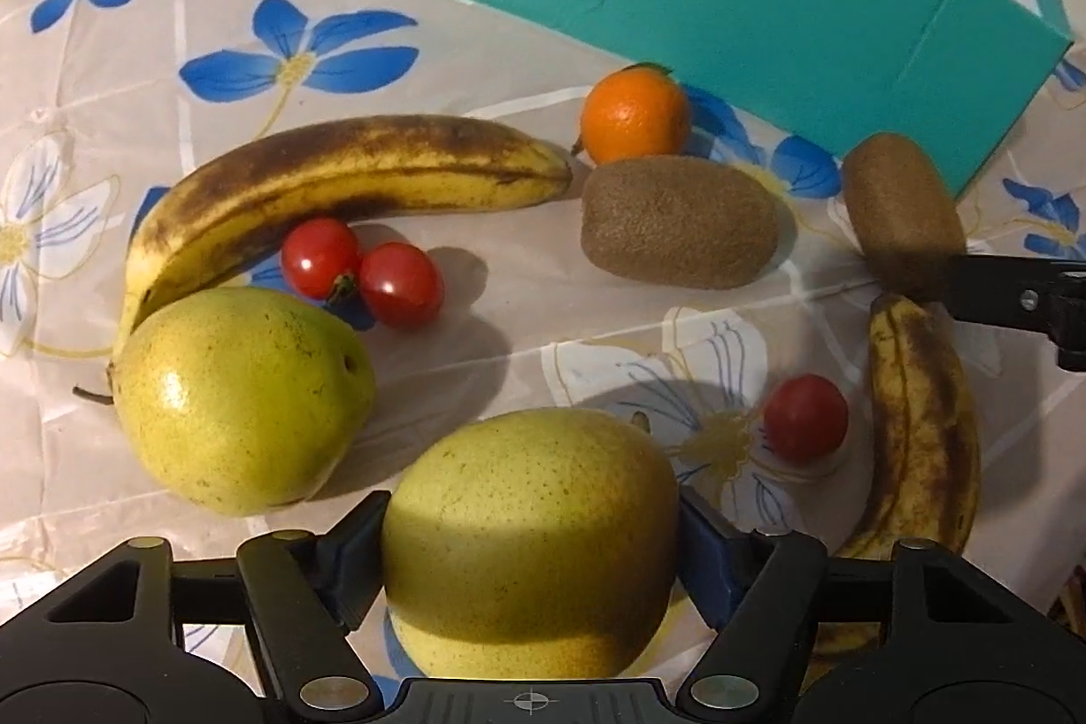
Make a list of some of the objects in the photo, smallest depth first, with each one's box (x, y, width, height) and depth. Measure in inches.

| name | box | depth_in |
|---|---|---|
| yellow brown banana | [813, 294, 168, 382] | 6.6 |
| red cherry tomato | [763, 374, 86, 91] | 7.4 |
| yellow brown banana | [112, 115, 460, 247] | 7.6 |
| red cherry tomato | [359, 242, 85, 87] | 7.7 |
| red cherry tomato | [281, 217, 80, 84] | 7.7 |
| brown kiwi | [581, 156, 198, 133] | 7.9 |
| brown kiwi | [842, 133, 125, 171] | 8.5 |

